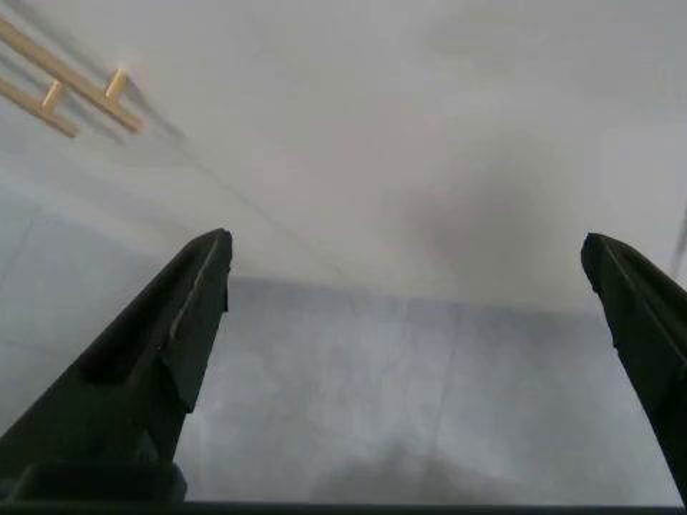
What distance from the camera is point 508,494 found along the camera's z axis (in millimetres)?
629

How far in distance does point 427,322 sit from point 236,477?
44.6cm

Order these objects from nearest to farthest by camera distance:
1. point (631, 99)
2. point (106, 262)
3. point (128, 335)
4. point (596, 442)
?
point (128, 335)
point (631, 99)
point (596, 442)
point (106, 262)

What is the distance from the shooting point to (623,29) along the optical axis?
0.637 ft

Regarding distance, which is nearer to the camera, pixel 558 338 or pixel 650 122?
pixel 650 122

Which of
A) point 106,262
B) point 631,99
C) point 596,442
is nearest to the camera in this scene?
point 631,99

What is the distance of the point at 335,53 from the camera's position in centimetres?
26.0

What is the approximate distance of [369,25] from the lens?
0.234 meters

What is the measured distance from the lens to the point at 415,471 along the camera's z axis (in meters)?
0.705

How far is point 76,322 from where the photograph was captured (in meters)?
0.807

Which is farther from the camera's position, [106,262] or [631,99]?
[106,262]

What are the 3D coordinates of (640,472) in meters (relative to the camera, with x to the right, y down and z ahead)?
(0.379, 0.276, 0.564)

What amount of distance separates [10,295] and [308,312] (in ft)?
1.561

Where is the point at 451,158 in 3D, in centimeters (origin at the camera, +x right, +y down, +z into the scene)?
(7.6, -7.0, 32.2)

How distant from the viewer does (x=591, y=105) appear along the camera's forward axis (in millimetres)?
240

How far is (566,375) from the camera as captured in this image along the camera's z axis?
0.646 metres

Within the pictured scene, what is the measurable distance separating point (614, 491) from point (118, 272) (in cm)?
84.6

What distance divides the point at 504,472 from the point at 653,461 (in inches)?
7.50

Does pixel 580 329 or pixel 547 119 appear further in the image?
pixel 580 329

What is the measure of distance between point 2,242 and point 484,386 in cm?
75.0

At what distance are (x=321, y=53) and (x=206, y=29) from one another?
6.8cm

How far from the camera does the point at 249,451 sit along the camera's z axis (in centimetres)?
86.2

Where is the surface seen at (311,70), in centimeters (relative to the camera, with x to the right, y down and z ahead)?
(-1.9, -11.2, 27.9)
